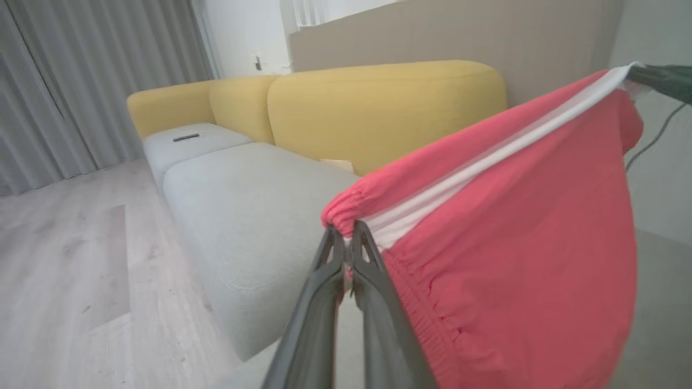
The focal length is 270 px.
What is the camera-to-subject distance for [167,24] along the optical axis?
269.8cm

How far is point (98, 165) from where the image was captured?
8.865 feet

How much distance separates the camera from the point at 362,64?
4.014ft

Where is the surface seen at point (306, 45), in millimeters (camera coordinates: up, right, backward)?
(928, -225, -1498)

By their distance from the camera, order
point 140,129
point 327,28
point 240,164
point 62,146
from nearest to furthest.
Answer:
point 240,164 < point 327,28 < point 140,129 < point 62,146

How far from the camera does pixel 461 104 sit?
0.657 m

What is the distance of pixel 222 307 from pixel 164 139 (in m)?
1.699

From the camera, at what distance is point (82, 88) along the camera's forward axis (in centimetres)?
244.1

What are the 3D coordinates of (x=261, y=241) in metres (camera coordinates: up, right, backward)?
(-0.082, -0.197, -0.615)

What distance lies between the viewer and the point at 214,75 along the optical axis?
3035 mm

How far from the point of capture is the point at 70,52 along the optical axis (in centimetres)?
229.6

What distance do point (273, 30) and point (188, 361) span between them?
185.2 centimetres

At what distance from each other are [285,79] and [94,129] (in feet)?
8.581

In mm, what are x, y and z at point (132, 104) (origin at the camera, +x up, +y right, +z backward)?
(852, -1764, -2118)

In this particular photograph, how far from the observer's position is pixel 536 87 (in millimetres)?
733

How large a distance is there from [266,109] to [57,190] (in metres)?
2.296

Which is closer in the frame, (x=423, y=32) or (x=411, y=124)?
(x=411, y=124)

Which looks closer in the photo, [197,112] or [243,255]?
[243,255]

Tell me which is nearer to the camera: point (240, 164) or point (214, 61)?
point (240, 164)

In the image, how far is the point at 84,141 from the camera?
2.573 metres

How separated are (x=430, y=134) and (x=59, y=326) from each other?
1426mm

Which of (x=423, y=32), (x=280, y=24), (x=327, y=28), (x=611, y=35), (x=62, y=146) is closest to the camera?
(x=611, y=35)

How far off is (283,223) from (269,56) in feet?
5.473
